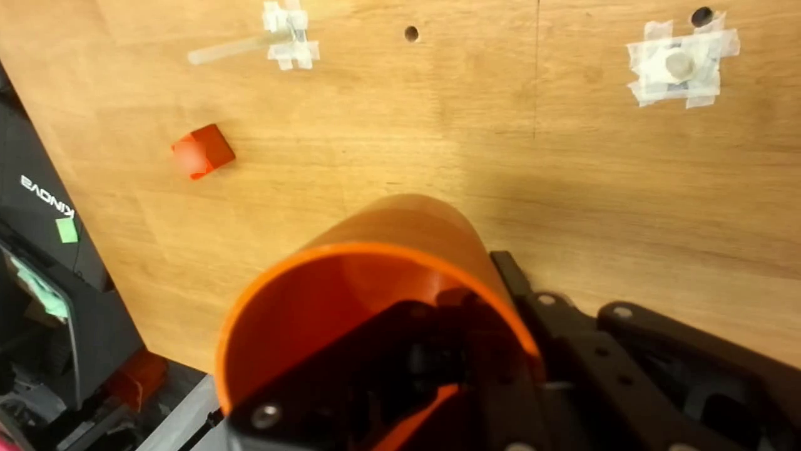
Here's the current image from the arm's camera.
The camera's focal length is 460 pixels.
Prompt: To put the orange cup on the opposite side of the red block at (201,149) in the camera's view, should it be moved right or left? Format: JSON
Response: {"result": "left"}

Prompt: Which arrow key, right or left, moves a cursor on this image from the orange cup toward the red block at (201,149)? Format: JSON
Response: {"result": "left"}

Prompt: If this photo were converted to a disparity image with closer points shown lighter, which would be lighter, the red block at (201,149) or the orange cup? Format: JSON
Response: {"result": "the orange cup"}

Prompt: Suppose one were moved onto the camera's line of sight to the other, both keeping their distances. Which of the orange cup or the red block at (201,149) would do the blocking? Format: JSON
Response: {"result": "the orange cup"}

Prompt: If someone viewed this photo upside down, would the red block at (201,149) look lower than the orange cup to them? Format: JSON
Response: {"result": "yes"}

